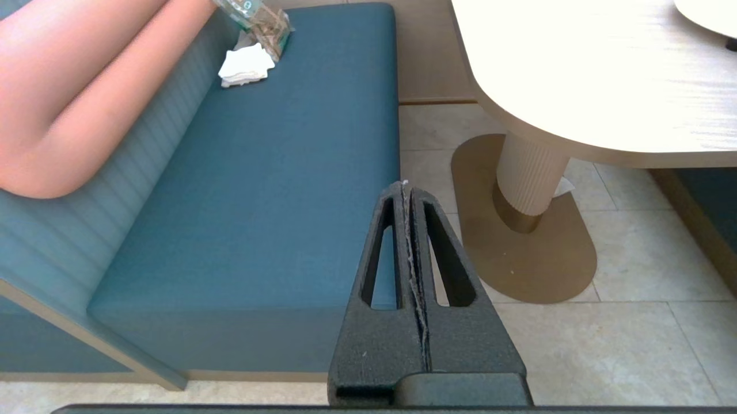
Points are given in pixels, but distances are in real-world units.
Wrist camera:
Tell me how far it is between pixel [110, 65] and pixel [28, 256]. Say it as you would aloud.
thirty-three centimetres
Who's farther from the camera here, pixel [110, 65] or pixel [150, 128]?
pixel [150, 128]
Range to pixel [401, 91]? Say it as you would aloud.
one hundred sixty-two centimetres
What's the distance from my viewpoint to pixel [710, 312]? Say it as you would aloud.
one hundred centimetres
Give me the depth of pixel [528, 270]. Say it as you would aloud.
one hundred eleven centimetres
